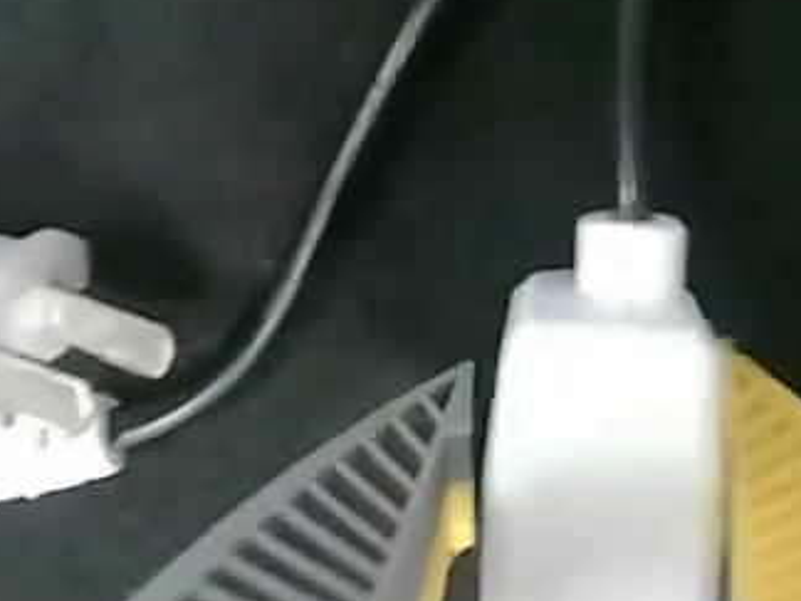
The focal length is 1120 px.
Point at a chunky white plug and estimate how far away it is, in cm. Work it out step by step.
Position in the image: (604, 451)
Edge pixels: (482, 522), (717, 528)
Size in pixels = √((717 − 482)² + (528 − 522)²) = 235 px
Actual size ≈ 2.2 cm
Distance = focal length × actual size / size in pixels = 1120 × 2.2 / 235 = 10.5 cm
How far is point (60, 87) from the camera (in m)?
0.123
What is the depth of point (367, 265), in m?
0.126
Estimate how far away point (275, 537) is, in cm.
9.8
